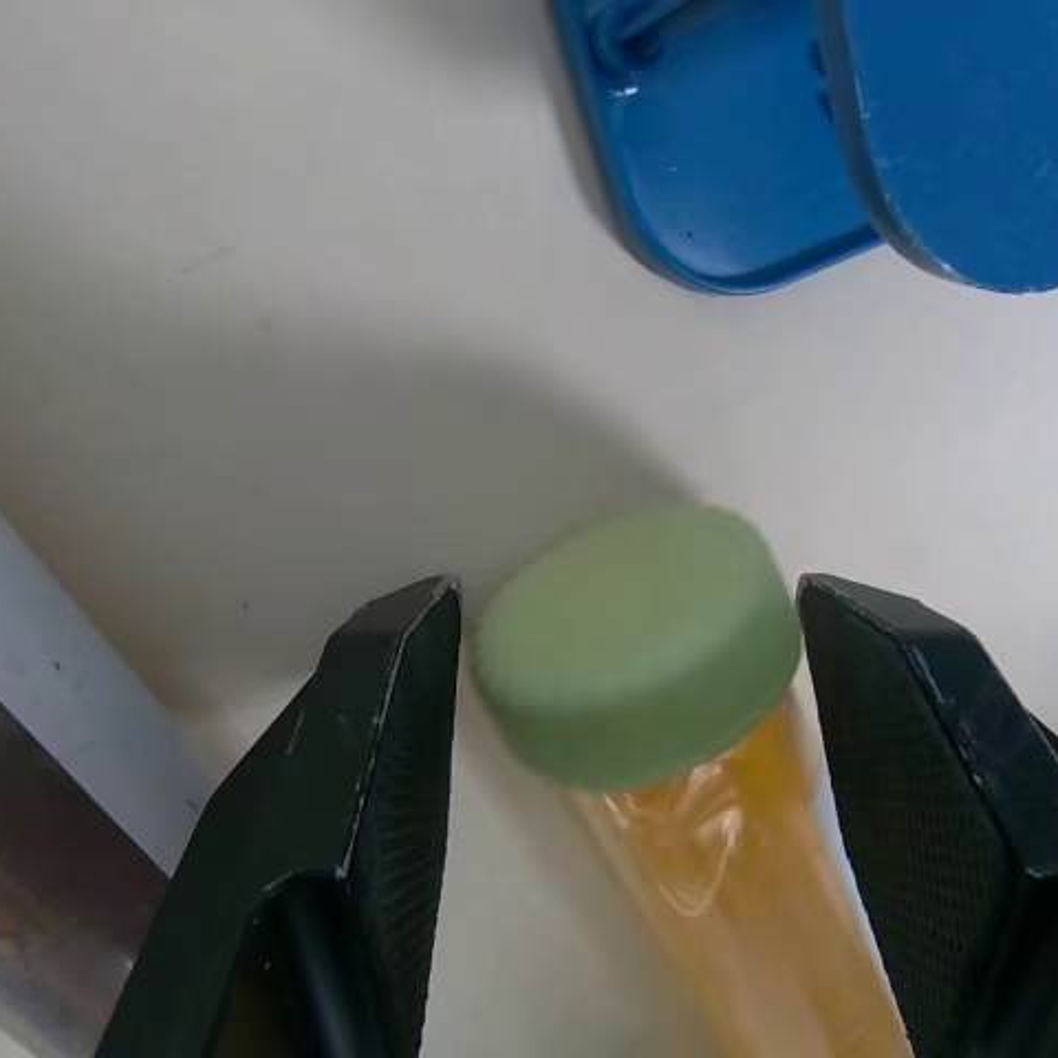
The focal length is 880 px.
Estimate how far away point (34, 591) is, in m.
0.081
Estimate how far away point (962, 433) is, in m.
0.119
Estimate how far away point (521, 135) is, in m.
0.091
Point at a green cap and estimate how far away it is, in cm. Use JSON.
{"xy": [633, 651], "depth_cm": 9.6}
